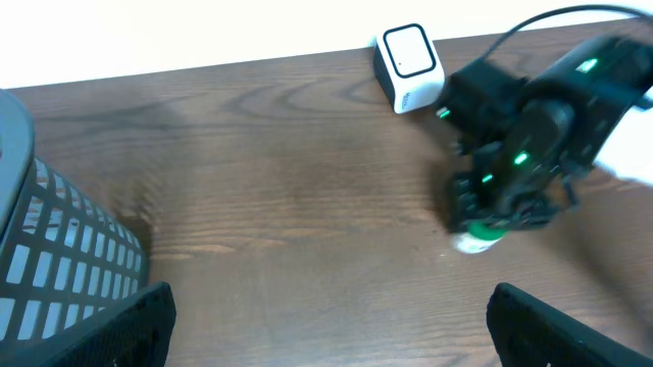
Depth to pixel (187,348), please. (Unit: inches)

~16.7 inches

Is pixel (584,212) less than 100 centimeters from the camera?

yes

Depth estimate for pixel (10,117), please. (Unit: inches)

~9.0 inches

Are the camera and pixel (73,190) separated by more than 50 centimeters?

no

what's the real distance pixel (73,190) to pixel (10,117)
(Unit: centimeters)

~8.9 centimeters

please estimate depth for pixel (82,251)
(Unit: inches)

~11.8 inches

